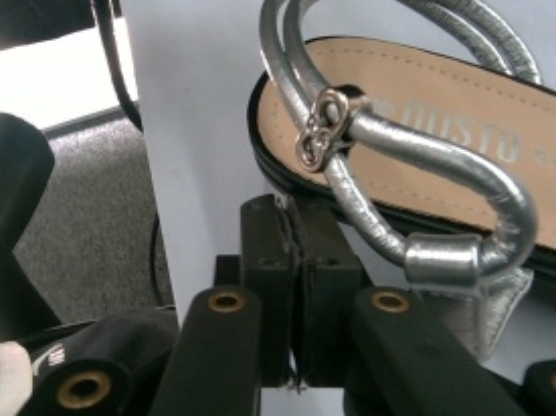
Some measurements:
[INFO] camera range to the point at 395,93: 92 millimeters.
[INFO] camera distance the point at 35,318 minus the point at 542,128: 255 millimeters.
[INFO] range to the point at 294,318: 80 millimeters.
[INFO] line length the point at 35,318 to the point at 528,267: 388 millimeters.
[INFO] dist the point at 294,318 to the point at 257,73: 137 millimeters.
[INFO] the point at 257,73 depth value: 191 millimeters.
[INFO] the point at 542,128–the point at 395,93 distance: 42 millimeters.
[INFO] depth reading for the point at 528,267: 85 millimeters.
